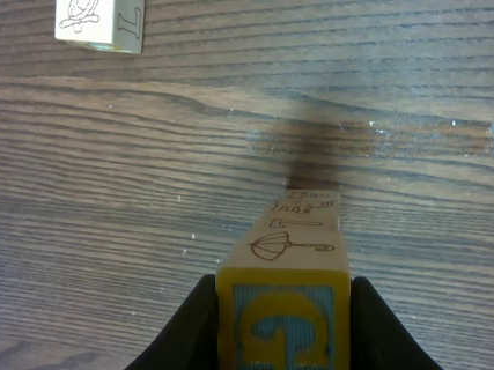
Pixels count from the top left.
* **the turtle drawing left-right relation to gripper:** left
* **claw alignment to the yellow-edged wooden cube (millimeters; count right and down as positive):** (-3, -15)
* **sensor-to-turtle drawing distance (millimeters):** 178
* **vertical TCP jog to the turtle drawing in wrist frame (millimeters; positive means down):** -65
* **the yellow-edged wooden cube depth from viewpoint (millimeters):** 82
